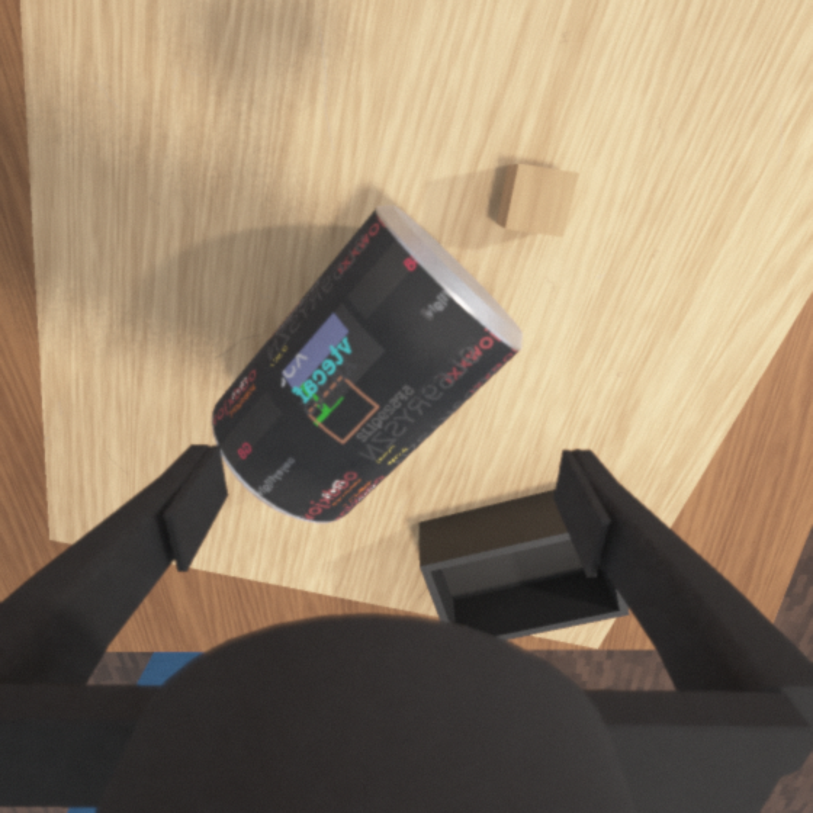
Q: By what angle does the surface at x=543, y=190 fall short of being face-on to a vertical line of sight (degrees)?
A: 0
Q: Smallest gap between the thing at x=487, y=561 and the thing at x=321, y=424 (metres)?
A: 0.051
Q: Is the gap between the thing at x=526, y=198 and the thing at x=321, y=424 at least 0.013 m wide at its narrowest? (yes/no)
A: yes
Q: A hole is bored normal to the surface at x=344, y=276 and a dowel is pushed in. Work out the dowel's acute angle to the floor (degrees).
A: 33
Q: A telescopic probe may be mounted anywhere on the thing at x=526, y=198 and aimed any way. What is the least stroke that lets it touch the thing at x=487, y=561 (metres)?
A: 0.132
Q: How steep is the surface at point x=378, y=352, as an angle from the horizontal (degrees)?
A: 11
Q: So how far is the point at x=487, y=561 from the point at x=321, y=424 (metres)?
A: 0.159
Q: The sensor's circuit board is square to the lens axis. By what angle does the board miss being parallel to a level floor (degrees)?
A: 25
